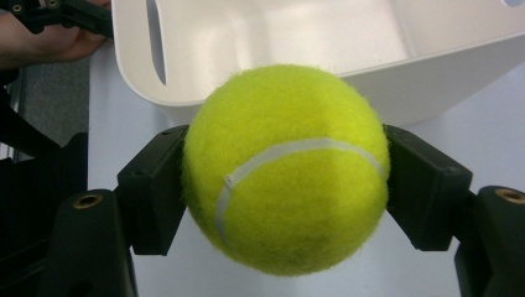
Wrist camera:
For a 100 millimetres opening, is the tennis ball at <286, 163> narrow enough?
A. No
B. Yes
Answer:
B
